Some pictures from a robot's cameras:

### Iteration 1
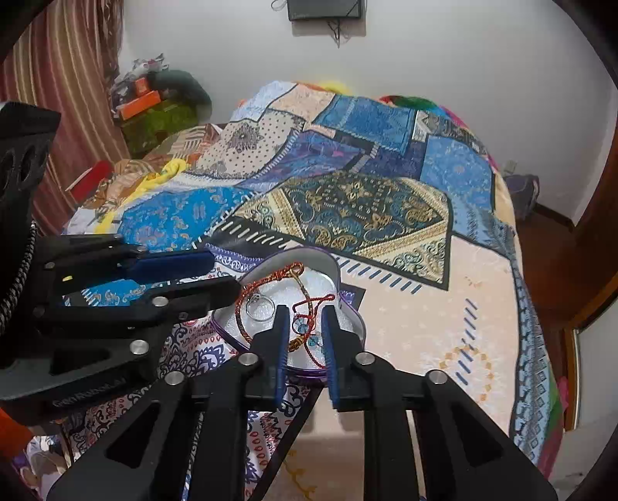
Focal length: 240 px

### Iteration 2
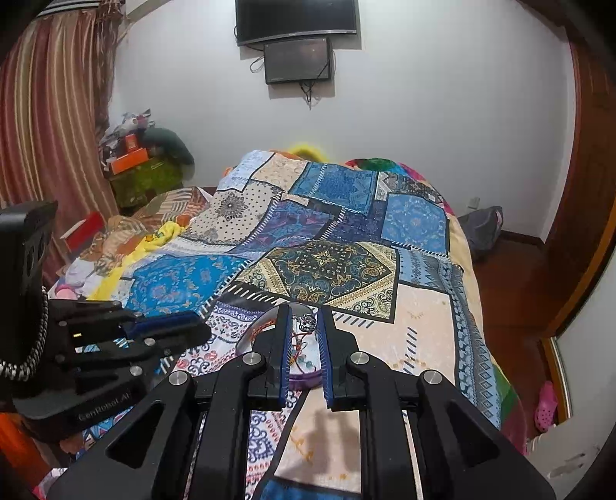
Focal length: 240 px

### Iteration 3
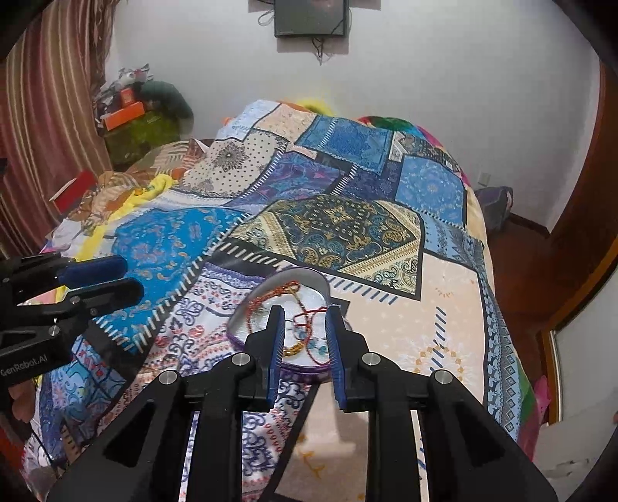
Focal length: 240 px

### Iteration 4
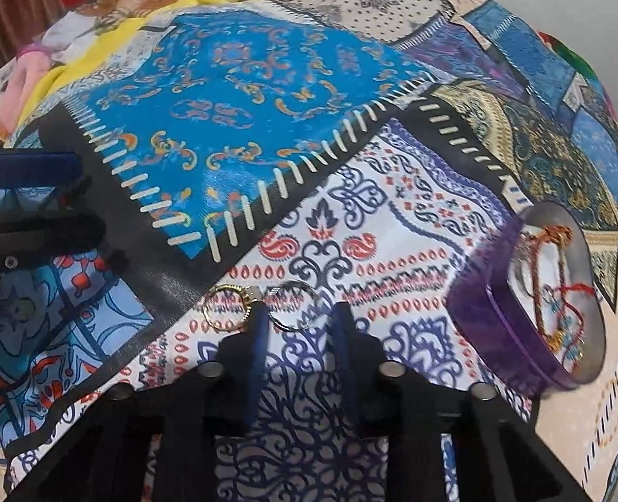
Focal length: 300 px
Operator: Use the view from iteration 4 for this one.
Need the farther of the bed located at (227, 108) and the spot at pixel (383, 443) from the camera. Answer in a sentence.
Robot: Of the bed located at (227, 108) and the spot at pixel (383, 443), the one farther from the camera is the bed located at (227, 108).

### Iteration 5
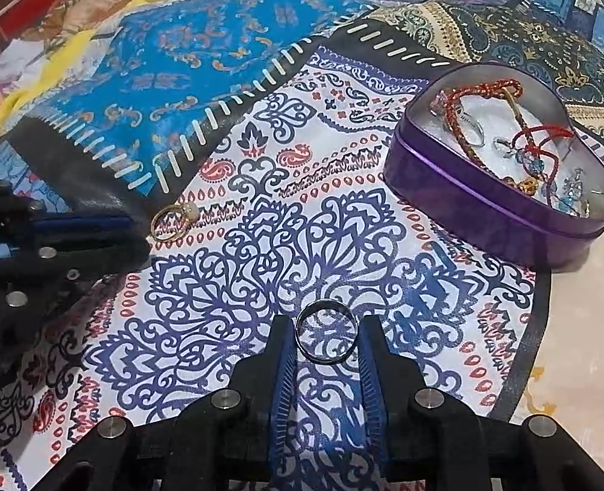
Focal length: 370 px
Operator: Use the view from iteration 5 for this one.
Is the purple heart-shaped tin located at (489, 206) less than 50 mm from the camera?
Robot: no
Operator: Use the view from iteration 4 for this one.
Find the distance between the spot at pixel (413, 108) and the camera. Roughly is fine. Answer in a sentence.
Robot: Along the camera's viewing axis, the spot at pixel (413, 108) is 172 mm out.
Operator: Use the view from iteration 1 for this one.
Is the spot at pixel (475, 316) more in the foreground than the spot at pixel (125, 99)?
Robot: yes
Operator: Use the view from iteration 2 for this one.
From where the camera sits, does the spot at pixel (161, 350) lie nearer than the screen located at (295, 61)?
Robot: yes
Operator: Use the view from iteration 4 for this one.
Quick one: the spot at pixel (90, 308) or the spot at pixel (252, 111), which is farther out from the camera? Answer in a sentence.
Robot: Given the spot at pixel (252, 111) and the spot at pixel (90, 308), the farther one from the lens is the spot at pixel (252, 111).
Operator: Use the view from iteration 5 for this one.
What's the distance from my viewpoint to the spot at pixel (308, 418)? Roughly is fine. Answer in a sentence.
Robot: The spot at pixel (308, 418) lies at roughly 106 mm from the camera.
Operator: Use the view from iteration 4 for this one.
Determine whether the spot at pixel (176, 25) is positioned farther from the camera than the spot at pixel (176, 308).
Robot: yes
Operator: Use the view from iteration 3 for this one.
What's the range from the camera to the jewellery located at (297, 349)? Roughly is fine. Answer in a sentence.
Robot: The camera is separated from the jewellery located at (297, 349) by 176 mm.
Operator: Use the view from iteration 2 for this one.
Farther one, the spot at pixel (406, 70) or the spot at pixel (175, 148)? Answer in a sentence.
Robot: Depth comparison of the spot at pixel (406, 70) and the spot at pixel (175, 148): the farther is the spot at pixel (175, 148).
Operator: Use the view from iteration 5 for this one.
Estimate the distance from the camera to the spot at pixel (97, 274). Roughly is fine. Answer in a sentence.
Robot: From the look of it, the spot at pixel (97, 274) is 127 mm from the camera.
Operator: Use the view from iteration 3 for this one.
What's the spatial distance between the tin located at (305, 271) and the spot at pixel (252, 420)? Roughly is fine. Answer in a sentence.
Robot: The straight-line distance between the tin located at (305, 271) and the spot at pixel (252, 420) is 139 mm.
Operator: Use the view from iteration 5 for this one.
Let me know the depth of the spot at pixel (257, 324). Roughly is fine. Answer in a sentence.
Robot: In camera coordinates, the spot at pixel (257, 324) has a depth of 127 mm.
